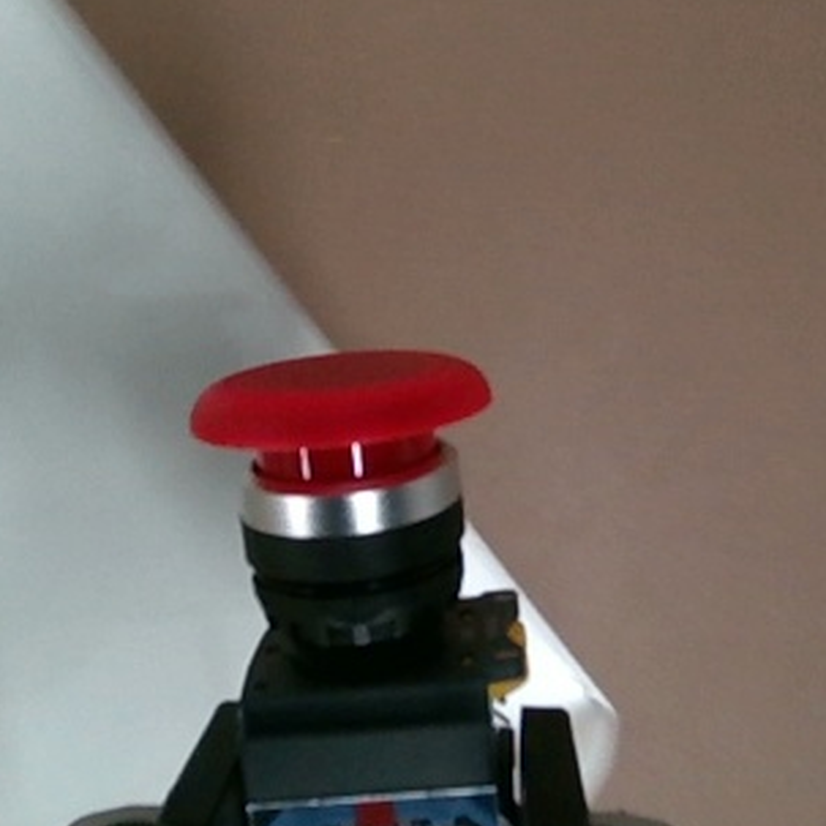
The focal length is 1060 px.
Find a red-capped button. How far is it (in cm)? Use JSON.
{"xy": [342, 421], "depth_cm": 13.2}
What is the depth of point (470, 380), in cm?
14.4
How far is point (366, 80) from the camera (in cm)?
39.9
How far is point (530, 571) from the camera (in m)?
0.412
